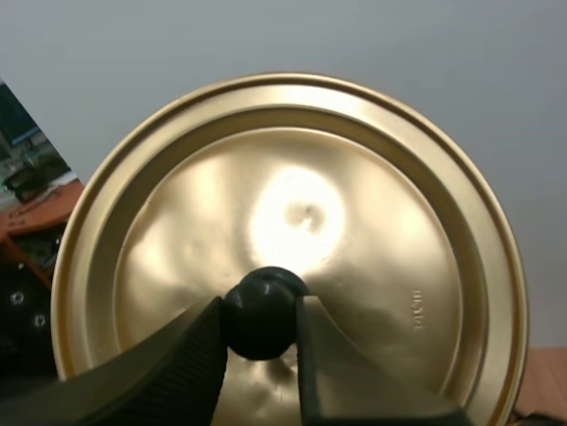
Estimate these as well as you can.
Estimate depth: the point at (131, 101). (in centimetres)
Somewhere near 43.7 centimetres.
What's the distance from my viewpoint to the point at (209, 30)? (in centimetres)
It's roughly 37.3 centimetres from the lens.
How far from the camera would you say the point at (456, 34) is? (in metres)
Roughly 0.327 metres from the viewpoint.
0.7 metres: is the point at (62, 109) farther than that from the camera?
No.
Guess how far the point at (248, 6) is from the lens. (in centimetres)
Depth: 35.3 centimetres.
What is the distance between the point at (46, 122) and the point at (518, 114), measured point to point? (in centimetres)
My estimate is 53.0 centimetres.
